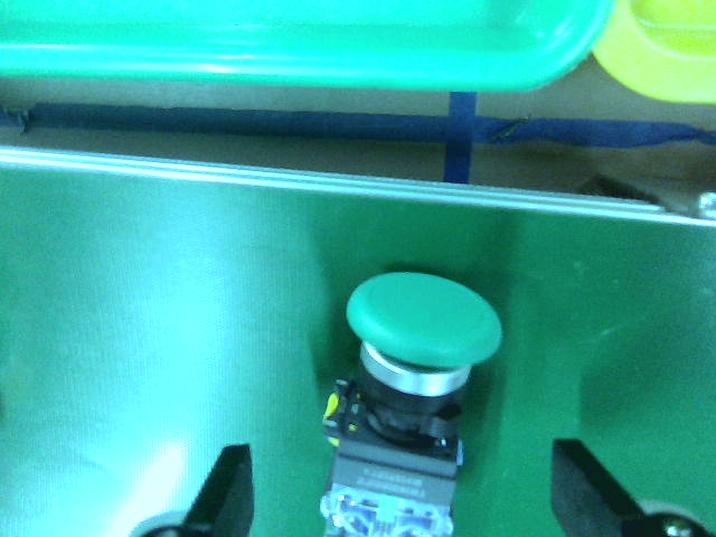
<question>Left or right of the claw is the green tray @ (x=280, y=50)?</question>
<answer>left</answer>
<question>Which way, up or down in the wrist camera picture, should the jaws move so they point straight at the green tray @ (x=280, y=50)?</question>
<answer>up</answer>
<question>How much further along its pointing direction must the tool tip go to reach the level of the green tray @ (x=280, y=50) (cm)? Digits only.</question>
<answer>2.5</answer>
